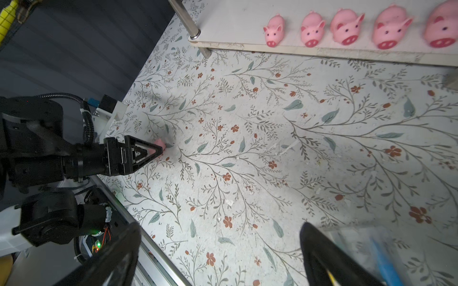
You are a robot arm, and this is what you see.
Which way is the pink pig at (346,23), left or right of the gripper jaws? Answer in JSON. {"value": "right"}
How far forward until the jaws are level with the pink pig at (346,23), in centimetres? Round it. Answer in JSON. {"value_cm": 20}
Measure how far the pink pig at (346,23) sits above or below the gripper's centerline in the wrist view. Answer in centimetres. Round it. Answer in JSON. Use signs: + is down. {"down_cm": -12}
